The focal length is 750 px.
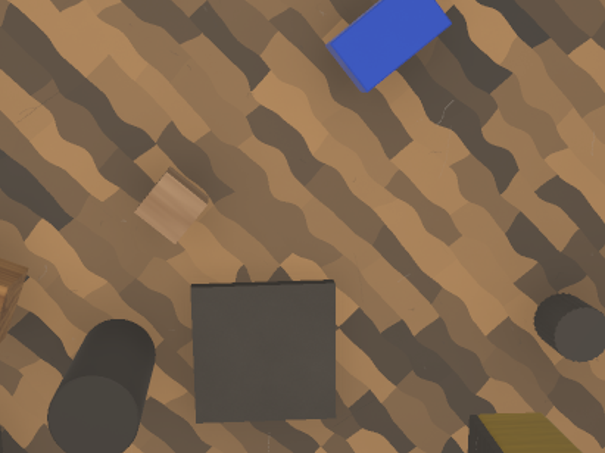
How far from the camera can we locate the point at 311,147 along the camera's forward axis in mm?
351

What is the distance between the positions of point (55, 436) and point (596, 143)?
0.898ft

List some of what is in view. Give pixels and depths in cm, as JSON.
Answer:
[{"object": "cylinder", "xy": [103, 391], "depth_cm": 28.8}, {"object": "tile", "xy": [264, 350], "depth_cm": 36.0}, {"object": "block", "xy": [172, 205], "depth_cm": 32.6}, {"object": "cap", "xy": [571, 327], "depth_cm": 35.5}]

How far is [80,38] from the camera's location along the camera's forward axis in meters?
0.331

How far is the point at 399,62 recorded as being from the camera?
1.085ft

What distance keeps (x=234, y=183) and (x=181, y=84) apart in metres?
0.051

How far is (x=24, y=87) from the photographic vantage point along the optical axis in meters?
0.332

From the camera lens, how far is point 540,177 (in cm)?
36.5

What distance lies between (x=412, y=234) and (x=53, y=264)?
0.171 metres

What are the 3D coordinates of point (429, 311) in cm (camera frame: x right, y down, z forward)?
(6.1, 4.1, 37.2)

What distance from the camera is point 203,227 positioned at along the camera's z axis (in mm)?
353

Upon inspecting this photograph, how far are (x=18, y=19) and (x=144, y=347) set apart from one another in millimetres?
158

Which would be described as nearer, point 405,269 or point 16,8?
point 16,8

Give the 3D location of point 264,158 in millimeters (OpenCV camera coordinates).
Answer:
(-18, -32, 350)

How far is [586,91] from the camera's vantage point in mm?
359

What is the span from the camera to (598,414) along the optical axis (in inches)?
15.41
